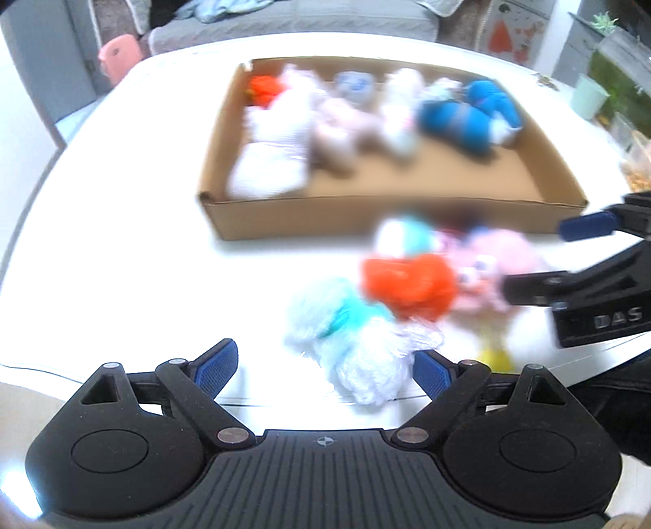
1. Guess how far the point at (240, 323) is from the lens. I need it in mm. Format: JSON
{"estimate_mm": 193}
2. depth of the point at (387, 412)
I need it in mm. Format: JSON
{"estimate_mm": 169}
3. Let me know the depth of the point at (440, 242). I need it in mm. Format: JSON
{"estimate_mm": 190}
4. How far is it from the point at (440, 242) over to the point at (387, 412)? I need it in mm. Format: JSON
{"estimate_mm": 113}
